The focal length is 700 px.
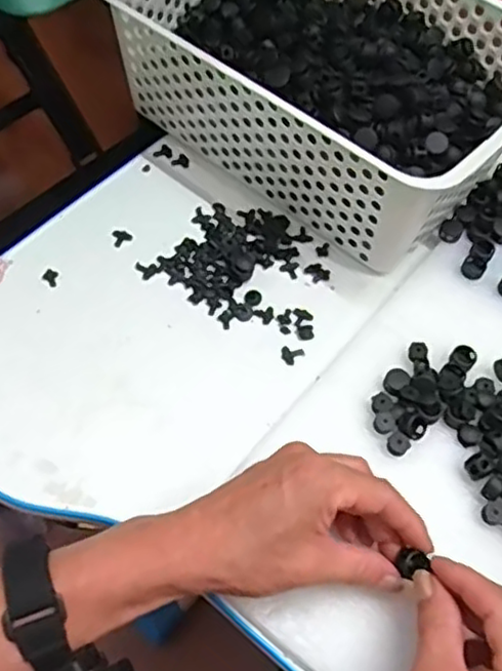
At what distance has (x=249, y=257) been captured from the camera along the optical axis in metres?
0.53

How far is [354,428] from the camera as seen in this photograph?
1.474 feet

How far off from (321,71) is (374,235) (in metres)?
0.13

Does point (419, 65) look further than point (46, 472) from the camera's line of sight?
Yes

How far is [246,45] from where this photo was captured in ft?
1.88

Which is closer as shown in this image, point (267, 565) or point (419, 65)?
point (267, 565)

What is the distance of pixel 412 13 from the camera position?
571 millimetres

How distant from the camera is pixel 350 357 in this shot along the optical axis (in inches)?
19.05

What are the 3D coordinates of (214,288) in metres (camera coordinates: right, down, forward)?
(-0.026, -0.034, 0.511)

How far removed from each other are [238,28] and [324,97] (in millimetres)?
132

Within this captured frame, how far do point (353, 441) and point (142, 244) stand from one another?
8.52 inches

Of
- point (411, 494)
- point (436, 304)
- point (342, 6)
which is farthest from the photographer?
point (342, 6)

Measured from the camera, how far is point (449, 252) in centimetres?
52.7

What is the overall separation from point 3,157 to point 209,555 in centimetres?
127.7

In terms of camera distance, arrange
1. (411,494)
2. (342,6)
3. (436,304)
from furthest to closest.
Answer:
(342,6) → (436,304) → (411,494)

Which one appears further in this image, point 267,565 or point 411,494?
point 411,494

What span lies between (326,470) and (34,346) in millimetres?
232

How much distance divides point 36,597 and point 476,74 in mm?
489

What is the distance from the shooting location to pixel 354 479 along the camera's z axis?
0.37m

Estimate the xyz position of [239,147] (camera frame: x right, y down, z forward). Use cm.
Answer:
(-0.9, -14.1, 52.9)

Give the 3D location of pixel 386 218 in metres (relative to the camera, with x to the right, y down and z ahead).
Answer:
(0.091, -0.079, 0.473)

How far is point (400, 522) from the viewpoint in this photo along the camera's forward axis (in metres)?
0.38

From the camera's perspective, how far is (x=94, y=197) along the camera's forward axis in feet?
1.82
